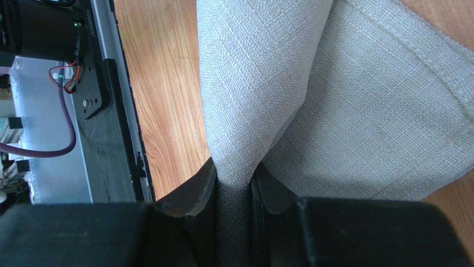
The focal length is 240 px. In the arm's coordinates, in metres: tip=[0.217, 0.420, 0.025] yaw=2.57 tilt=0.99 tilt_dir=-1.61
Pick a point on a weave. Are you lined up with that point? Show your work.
Weave: at (250, 83)
Where the gripper would land, going straight down: (242, 157)
Error right in the image ≈ 0.034 m
Error up in the image ≈ 0.041 m
Image right, in the arm's axes = (cos(yaw), sin(yaw)) = (cos(2.57), sin(2.57)) = (-0.841, 0.541)
Image up, in the arm's axes = (-sin(yaw), cos(yaw)) = (-0.541, -0.841)
Move = error right * image right + error up * image up = 0.034 * (-0.841, 0.541) + 0.041 * (-0.541, -0.841) = (-0.051, -0.016) m
Goal = tip + move = (0.217, 0.420) + (-0.051, -0.016) = (0.166, 0.404) m
Length of the move = sqrt((-0.051)^2 + (-0.016)^2) = 0.053 m
Lined up (within 0.02 m)? 0.053 >= 0.02, so no
